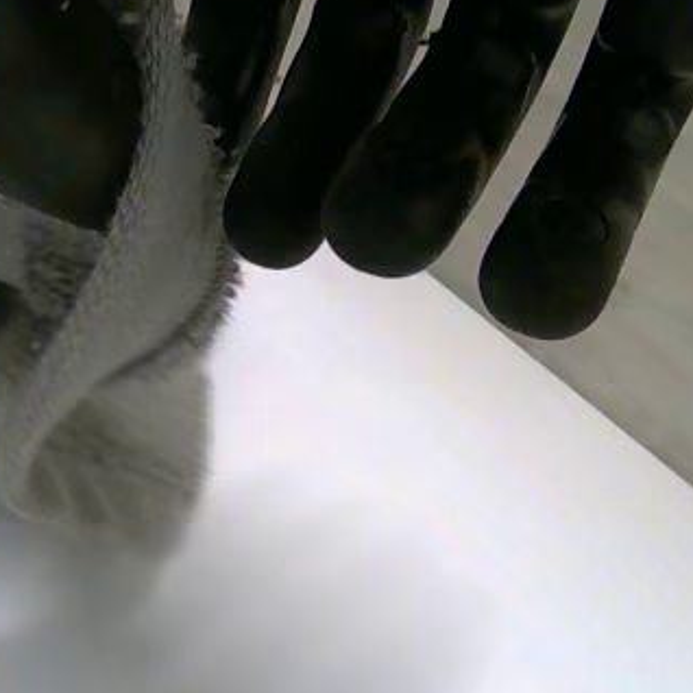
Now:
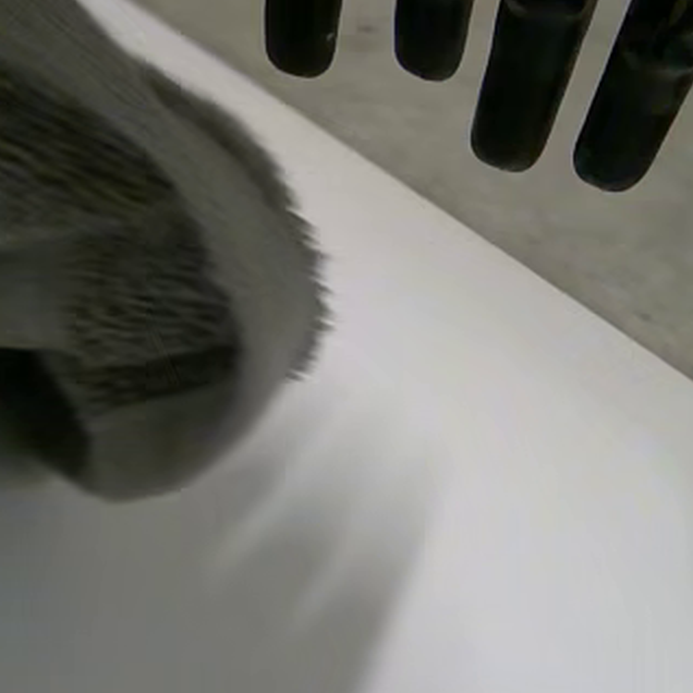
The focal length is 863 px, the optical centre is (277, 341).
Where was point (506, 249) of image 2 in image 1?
out of view
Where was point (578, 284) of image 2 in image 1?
out of view
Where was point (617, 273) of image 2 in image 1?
out of view
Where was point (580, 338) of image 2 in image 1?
out of view
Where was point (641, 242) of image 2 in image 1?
out of view
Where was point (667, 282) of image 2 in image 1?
out of view
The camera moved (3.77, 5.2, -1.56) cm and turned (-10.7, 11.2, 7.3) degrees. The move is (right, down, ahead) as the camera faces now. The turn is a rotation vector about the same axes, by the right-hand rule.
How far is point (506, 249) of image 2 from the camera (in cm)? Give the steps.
Same point in image 1: out of view, so can't triangulate
Estimated depth ≈ 63.2 cm
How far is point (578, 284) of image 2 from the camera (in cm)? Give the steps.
Same point in image 1: out of view, so can't triangulate
Estimated depth ≈ 62.3 cm
